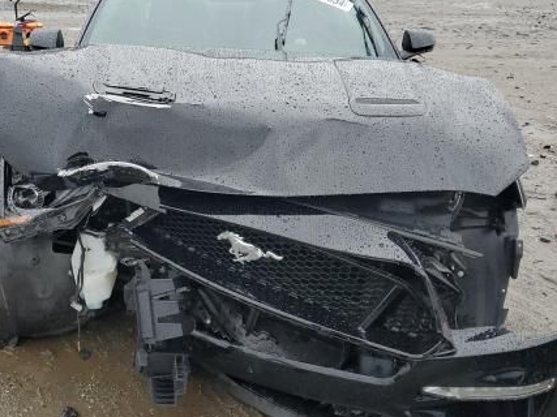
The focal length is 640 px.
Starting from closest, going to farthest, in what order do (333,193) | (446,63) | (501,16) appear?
(333,193), (446,63), (501,16)

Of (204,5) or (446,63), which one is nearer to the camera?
(204,5)

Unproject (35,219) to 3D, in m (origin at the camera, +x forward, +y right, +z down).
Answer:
(2.14, -0.82, 0.04)

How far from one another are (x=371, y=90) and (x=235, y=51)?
34.8 inches

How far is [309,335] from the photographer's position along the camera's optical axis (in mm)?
2219

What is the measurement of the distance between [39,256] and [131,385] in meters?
0.68

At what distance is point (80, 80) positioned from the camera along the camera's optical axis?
2.27 metres

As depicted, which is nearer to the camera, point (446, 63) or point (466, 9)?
point (446, 63)

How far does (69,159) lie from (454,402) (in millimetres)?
1473

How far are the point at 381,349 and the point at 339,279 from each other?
25cm

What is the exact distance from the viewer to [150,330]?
2.10 m

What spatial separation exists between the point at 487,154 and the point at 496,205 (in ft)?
0.90

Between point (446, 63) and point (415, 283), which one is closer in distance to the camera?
point (415, 283)

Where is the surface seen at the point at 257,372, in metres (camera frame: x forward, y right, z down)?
(2.23, -0.07, 0.56)

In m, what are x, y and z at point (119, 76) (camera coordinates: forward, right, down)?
(2.31, -0.58, -0.49)

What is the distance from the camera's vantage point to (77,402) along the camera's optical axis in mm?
2624

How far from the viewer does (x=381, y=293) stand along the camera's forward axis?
2.08m

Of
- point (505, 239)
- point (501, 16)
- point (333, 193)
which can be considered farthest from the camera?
point (501, 16)

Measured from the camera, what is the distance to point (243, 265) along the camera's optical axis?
212 cm

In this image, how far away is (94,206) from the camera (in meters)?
2.16

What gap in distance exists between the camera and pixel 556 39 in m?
12.5

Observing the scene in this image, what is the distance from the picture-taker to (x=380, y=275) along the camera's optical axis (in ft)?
6.70

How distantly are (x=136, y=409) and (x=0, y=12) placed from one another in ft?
47.0
